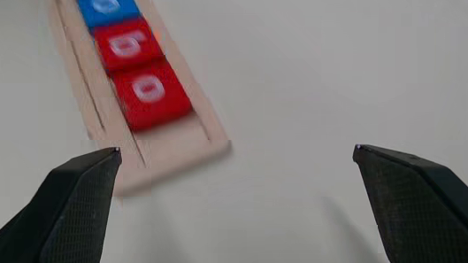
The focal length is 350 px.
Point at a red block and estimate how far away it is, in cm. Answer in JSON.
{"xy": [153, 99], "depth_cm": 17.9}
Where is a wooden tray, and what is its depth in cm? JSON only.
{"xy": [173, 147], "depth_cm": 17.2}
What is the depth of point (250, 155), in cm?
17.5
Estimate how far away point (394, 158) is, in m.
0.086
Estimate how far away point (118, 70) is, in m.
0.188
